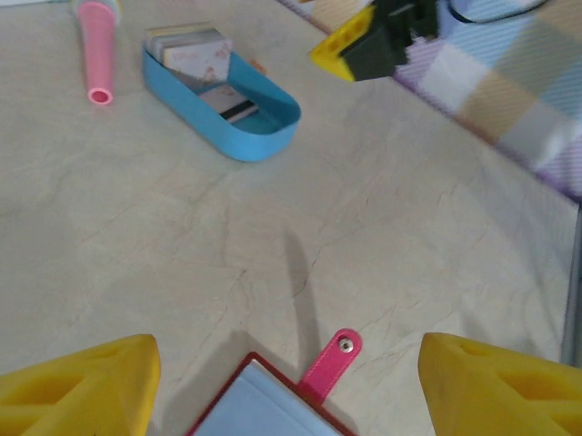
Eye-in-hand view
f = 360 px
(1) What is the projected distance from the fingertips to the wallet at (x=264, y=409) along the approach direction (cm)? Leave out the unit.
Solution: 8.6
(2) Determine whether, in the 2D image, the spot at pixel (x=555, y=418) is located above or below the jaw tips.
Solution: below
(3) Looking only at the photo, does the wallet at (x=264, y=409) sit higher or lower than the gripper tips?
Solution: lower
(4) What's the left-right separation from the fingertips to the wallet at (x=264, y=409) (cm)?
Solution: left: 1.5
